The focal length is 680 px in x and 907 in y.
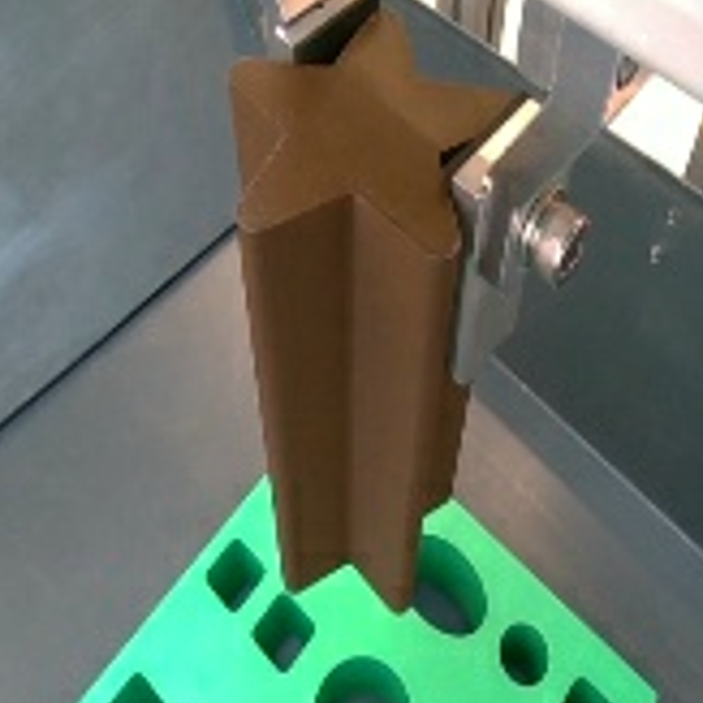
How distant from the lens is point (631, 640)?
1.330ft

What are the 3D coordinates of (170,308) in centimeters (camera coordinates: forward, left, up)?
(54.2, 14.5, 2.5)

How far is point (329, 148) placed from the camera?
4.62 inches

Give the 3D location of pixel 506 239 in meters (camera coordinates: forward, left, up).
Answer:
(0.110, -0.025, 0.013)

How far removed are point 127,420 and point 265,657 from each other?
0.199 meters

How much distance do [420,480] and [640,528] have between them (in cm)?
35.8

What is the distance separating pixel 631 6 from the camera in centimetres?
7.2

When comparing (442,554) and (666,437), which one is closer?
(442,554)

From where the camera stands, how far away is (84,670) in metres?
0.404

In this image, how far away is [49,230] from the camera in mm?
508

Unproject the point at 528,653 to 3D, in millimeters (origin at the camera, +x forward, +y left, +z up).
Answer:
(377, -102, -130)

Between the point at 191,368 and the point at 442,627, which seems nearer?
the point at 442,627

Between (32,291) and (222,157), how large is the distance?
0.570ft

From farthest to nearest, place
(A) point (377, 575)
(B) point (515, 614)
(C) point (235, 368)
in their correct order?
(C) point (235, 368), (B) point (515, 614), (A) point (377, 575)

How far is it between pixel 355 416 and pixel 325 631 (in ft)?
0.810

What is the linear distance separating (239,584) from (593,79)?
360 mm

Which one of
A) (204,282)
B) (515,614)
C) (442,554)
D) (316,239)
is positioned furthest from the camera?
(204,282)

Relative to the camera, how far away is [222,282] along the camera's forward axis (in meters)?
0.555

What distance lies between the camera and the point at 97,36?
0.526 m

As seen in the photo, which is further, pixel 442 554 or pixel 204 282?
pixel 204 282

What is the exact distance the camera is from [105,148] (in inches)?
20.86

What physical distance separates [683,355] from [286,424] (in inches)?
13.12

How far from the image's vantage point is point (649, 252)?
0.387 metres
